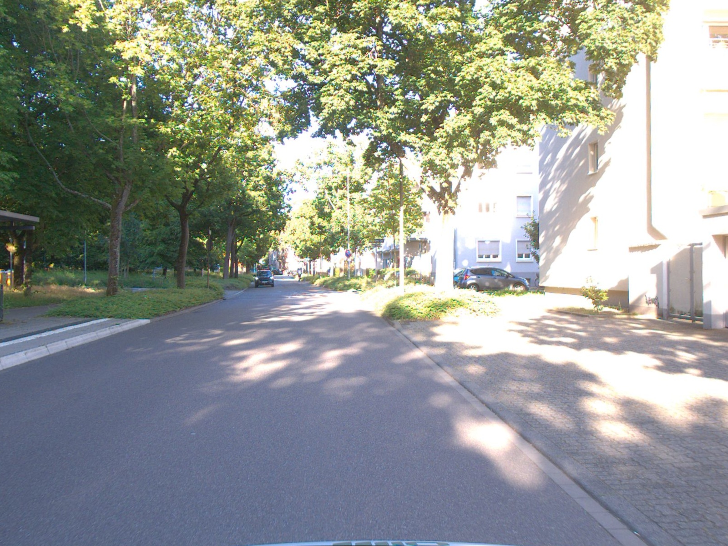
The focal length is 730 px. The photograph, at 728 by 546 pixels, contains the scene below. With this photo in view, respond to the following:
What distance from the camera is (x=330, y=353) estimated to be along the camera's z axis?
1290 cm

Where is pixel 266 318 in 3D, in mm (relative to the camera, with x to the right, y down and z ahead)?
(-2794, 1243, 20939)

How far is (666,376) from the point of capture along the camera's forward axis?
9634 mm

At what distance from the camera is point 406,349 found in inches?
541

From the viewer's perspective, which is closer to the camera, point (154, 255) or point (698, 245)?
point (698, 245)

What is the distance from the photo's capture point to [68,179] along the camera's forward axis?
29355 millimetres

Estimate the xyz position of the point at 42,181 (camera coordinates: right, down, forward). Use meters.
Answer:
(-11.77, -3.19, 26.73)

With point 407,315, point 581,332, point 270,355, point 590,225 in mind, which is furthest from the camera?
point 590,225

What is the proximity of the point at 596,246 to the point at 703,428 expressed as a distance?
21817 mm

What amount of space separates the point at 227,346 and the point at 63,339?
11.0 ft

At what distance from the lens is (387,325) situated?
19362 mm

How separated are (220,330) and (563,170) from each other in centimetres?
1884

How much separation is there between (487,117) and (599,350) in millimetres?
8029

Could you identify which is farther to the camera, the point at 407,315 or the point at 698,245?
the point at 407,315

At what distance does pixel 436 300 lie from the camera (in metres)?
20.4

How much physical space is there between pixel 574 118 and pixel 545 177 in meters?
15.3

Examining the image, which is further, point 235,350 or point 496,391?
point 235,350

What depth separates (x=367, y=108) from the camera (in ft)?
71.8

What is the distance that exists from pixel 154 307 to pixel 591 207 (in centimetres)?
1642

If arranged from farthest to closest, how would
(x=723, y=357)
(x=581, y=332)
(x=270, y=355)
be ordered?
(x=581, y=332) > (x=270, y=355) > (x=723, y=357)

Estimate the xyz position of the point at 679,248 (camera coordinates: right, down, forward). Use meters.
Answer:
(8.19, -0.62, 19.21)

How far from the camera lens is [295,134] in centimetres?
2682

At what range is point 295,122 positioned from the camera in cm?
2674
